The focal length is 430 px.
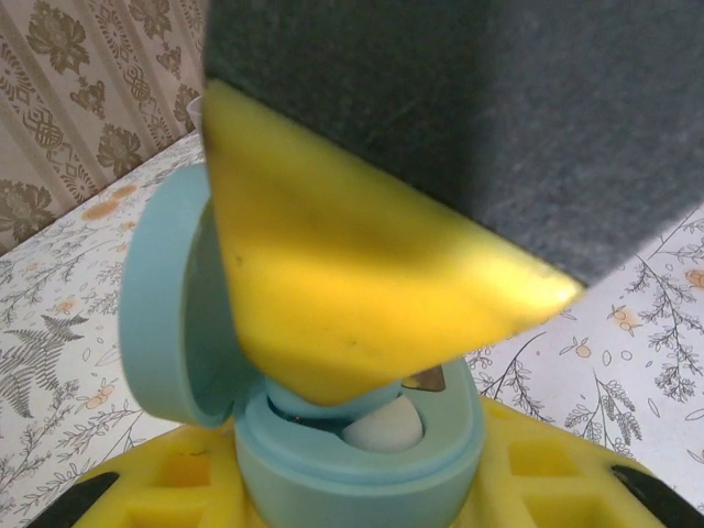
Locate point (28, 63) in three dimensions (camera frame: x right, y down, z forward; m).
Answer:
(-0.349, -0.214, 0.452)

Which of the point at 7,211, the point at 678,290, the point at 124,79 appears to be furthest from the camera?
the point at 124,79

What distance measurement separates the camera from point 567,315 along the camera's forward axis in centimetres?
27.4

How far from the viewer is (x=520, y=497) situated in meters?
0.054

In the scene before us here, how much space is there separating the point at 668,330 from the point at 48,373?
411mm

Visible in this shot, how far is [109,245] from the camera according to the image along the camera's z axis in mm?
424

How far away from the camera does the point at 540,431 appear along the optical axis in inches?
2.73

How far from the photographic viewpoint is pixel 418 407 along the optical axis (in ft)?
0.214

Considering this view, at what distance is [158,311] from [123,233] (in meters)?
0.450

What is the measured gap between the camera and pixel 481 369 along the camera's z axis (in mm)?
253

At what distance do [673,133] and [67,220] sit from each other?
570 mm

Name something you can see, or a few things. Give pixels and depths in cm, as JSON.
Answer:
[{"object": "light-blue charging case", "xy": [363, 462], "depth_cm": 5.3}]

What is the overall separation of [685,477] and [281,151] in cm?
24.8

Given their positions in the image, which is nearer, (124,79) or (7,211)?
(7,211)

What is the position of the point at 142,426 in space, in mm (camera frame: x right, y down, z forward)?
(-129, 98, 257)

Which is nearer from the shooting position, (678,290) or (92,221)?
(678,290)

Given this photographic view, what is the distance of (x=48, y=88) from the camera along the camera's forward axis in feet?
1.552

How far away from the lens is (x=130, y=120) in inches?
22.28
